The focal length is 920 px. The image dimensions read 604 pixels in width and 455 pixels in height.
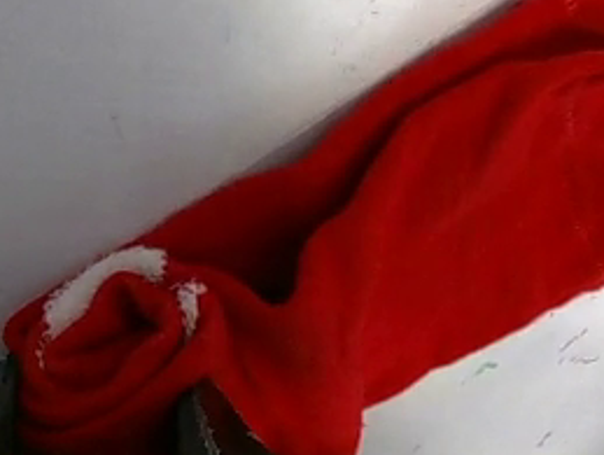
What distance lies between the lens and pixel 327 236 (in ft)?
0.49

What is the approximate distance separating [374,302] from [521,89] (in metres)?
0.04

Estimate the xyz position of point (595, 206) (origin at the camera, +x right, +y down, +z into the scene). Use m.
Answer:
(0.055, -0.004, 0.186)

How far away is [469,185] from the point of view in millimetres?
162

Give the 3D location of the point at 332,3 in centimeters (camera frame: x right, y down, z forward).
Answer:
(0.4, -3.2, 13.5)

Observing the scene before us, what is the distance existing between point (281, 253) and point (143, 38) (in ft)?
0.16

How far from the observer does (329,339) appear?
156 millimetres

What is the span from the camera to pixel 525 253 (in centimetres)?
18.8

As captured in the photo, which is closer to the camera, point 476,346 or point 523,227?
point 523,227

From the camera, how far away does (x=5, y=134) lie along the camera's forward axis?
11.7 cm

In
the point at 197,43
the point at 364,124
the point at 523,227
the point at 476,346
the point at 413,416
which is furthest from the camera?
the point at 413,416

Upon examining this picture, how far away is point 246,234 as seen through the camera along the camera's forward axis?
148 mm

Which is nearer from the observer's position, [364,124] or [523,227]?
[364,124]

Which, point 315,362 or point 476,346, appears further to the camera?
point 476,346

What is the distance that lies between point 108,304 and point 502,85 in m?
0.07

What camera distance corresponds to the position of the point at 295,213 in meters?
0.15

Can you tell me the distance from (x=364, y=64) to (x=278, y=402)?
0.06 meters

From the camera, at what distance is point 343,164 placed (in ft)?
0.49

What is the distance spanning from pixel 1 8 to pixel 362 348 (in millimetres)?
99

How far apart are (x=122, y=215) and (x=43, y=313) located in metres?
0.02

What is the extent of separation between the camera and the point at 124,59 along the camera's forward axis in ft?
0.39

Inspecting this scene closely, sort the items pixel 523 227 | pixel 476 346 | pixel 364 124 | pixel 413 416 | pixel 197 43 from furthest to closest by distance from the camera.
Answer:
pixel 413 416
pixel 476 346
pixel 523 227
pixel 364 124
pixel 197 43

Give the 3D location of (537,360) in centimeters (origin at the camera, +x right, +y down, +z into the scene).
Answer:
(6.1, 3.5, 25.4)
